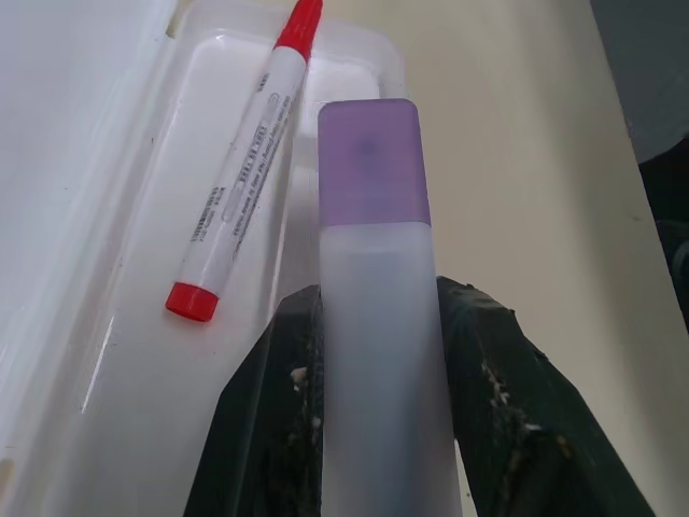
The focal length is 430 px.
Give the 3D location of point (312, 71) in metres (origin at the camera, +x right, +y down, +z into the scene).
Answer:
(-0.013, -0.079, 0.174)

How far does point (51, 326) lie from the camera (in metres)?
0.113

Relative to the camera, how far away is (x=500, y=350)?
70mm

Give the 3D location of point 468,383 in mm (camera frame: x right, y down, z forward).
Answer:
(22, 21, 74)

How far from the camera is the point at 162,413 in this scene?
115 millimetres

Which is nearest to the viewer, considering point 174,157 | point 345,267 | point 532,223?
point 345,267

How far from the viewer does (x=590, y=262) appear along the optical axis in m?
0.169

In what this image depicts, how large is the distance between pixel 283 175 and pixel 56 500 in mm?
112

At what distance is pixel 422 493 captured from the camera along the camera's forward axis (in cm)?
7.8

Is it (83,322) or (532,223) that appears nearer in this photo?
(83,322)

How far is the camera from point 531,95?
0.661ft

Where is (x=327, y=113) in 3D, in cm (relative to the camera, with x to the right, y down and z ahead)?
(-0.5, -4.0, 11.5)

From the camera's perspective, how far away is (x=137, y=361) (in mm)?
118

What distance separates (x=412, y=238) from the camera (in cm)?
9.6

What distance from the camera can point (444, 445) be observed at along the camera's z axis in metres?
0.082

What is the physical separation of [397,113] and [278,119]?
4.6 cm

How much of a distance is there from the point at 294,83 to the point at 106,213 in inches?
2.95

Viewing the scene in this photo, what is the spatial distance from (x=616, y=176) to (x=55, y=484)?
0.772 feet

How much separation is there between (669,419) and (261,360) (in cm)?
15.5

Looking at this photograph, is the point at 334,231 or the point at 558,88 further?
the point at 558,88

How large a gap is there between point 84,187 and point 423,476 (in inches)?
4.79

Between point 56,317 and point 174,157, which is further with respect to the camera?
point 174,157

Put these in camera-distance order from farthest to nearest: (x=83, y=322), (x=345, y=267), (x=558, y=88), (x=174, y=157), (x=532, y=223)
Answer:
1. (x=558, y=88)
2. (x=532, y=223)
3. (x=174, y=157)
4. (x=83, y=322)
5. (x=345, y=267)
